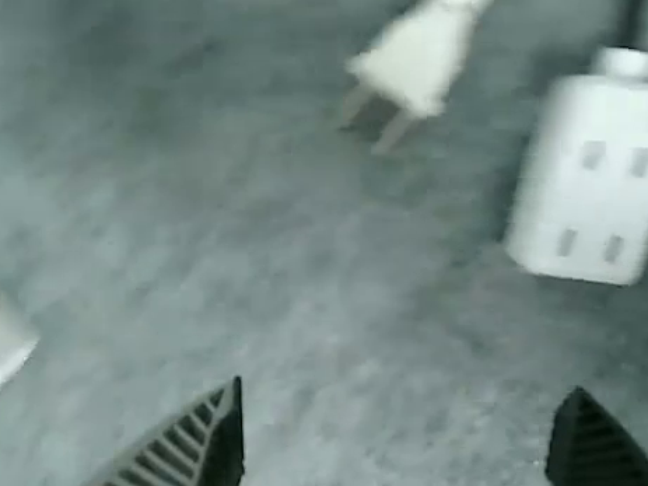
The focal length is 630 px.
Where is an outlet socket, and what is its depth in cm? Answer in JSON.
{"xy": [602, 178], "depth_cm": 14.5}
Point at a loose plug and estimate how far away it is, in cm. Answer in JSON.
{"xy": [424, 56], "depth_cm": 14.6}
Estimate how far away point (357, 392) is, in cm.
19.2
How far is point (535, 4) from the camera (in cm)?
14.4
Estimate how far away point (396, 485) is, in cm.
21.1
